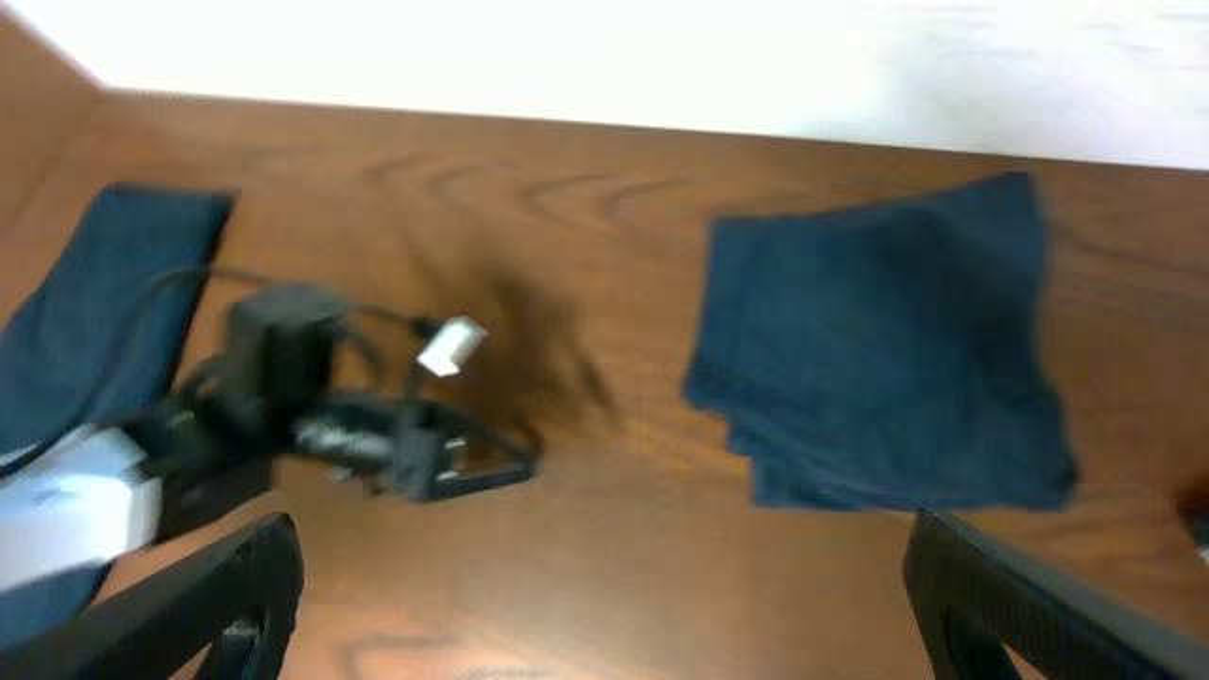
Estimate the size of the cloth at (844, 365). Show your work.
Real size ≈ 25.7 cm
Edge pixels: (685, 386), (1032, 341)
Size in the image = √((1032 − 685)² + (386 − 341)²) = 350 px
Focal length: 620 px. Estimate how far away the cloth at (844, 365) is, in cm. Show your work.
Depth = focal length × real size / size in the image = 620 × 25.7 / 350 = 45.5 cm
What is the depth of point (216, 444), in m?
0.377
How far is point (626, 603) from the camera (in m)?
0.492
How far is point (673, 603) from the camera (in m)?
0.485
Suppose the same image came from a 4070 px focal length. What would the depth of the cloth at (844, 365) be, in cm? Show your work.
Depth = focal length × real size / size in the image = 4070 × 25.7 / 350 = 298.9 cm
